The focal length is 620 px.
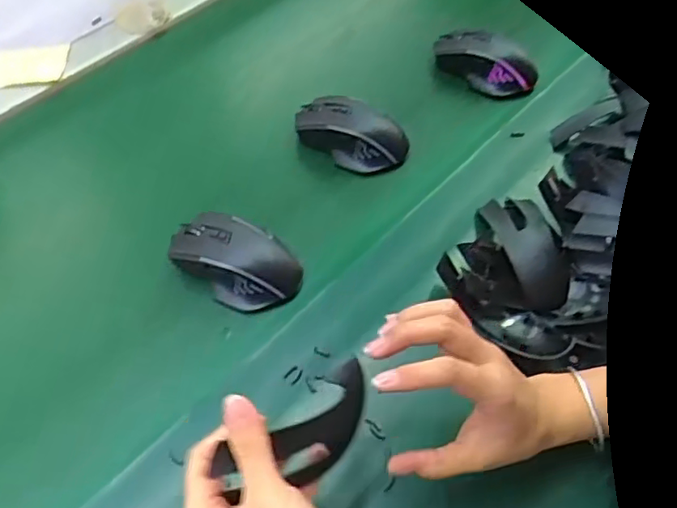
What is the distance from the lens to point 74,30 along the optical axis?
894 millimetres

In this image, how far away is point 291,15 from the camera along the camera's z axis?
0.813 meters

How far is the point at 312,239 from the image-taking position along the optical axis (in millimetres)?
579

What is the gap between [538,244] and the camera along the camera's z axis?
1.712 feet

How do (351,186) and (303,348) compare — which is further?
(351,186)

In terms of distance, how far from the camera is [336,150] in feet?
2.013

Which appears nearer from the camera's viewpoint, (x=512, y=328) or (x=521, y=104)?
(x=512, y=328)

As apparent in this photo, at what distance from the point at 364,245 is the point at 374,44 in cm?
47.8

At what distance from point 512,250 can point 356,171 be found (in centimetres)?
17.8

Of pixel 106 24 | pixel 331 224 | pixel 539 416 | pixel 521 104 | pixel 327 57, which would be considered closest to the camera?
pixel 539 416

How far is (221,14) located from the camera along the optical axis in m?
0.780

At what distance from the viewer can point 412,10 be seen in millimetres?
906

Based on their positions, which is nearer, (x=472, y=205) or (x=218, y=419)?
(x=218, y=419)

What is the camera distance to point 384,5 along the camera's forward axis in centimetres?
88.0

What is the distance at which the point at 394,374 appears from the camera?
0.330 m

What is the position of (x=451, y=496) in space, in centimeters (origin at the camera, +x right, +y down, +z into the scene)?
(7.7, 16.5, 41.8)

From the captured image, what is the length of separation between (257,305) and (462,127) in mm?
296

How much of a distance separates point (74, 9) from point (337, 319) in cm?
63.2

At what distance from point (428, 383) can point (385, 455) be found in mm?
140

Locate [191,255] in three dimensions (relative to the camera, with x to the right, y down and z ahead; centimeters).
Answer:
(-12.3, 0.1, 51.5)

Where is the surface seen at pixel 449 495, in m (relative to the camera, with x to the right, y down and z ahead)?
(0.075, 0.164, 0.419)

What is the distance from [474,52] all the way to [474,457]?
1.476 feet

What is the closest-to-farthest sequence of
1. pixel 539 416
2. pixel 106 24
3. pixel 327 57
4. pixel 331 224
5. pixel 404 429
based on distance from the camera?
pixel 539 416
pixel 404 429
pixel 331 224
pixel 106 24
pixel 327 57
